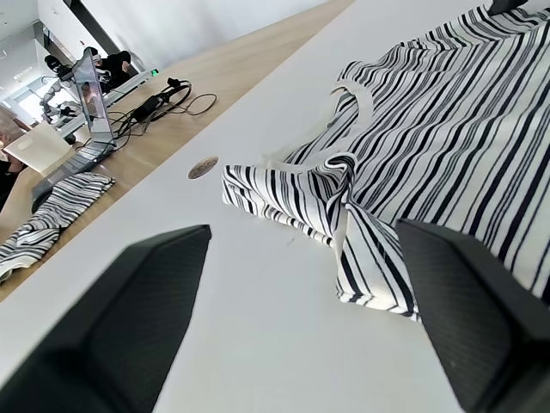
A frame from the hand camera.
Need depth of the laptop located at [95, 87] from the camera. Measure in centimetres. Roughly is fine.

70 centimetres

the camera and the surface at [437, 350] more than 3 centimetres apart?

Yes

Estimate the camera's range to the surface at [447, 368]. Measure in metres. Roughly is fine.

0.07 metres

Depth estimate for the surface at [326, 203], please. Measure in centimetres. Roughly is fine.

19 centimetres

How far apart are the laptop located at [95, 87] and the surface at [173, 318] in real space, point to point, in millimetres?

878 millimetres

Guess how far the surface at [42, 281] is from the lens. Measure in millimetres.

359 millimetres

